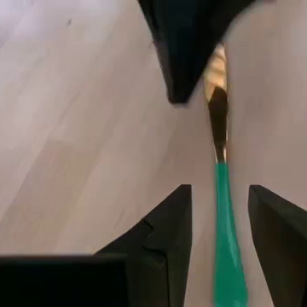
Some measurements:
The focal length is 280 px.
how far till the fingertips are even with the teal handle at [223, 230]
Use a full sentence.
The gripper's remaining advance to be level with the teal handle at [223, 230] is 64 millimeters.

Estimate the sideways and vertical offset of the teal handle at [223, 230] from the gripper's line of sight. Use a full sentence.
Depth aside, aligning with the teal handle at [223, 230] needs a move of 10 millimeters right and 62 millimeters down.

